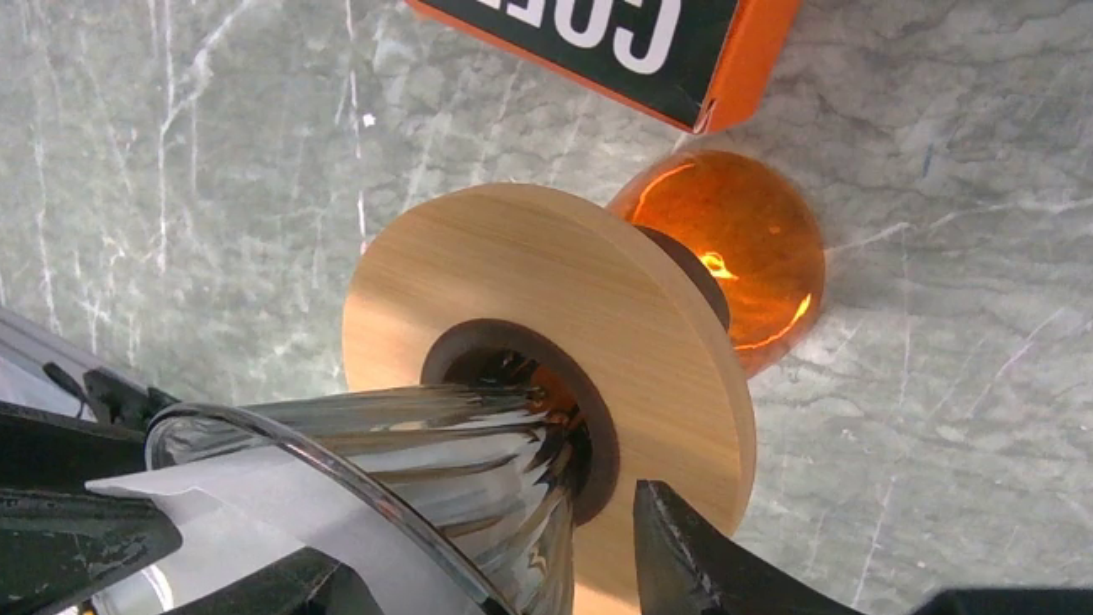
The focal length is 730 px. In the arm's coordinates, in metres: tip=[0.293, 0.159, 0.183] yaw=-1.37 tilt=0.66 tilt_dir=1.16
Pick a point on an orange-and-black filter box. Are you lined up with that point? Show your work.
Orange-and-black filter box: pixel (677, 58)
Going straight down, the gripper lands at: (541, 488)
Error right in the image ≈ -0.028 m, ignoring height (the point only appears right of the landing spot because of the viewpoint)
Error up in the image ≈ 0.073 m
Image right, in the arm's axes = (cos(yaw), sin(yaw)) = (cos(-1.37), sin(-1.37)) = (0.199, -0.980)
Image up, in the arm's axes = (-sin(yaw), cos(yaw)) = (0.980, 0.199)
Move = error right × image right + error up × image up = -0.028 × (0.199, -0.980) + 0.073 × (0.980, 0.199) = (0.066, 0.042) m
New position = tip + move = (0.293, 0.159) + (0.066, 0.042) = (0.359, 0.201) m
Length of the move = √(0.066² + 0.042²) = 0.078 m
Lined up (within 0.02 m)? 0.078 ≥ 0.02, so no
